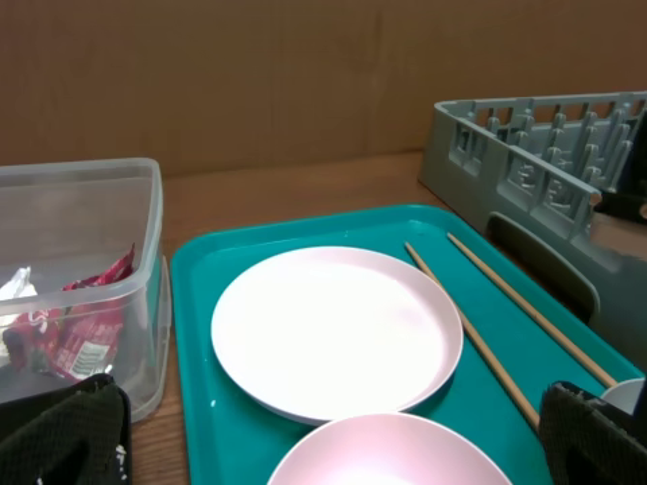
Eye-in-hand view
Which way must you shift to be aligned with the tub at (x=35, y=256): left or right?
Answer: left
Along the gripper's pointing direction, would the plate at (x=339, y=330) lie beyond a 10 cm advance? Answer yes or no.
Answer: yes
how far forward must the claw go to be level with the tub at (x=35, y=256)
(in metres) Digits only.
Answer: 0.261
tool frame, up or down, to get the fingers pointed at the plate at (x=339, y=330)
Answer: down
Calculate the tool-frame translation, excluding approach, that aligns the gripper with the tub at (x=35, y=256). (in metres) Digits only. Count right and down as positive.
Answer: -0.257, 0.103
